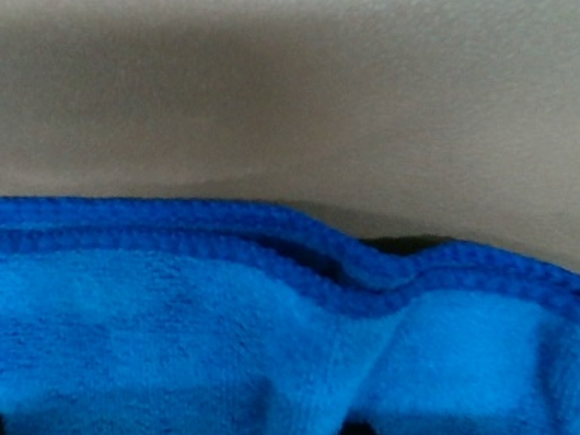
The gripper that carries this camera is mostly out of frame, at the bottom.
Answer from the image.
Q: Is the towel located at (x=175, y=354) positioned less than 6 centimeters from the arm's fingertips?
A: Yep.
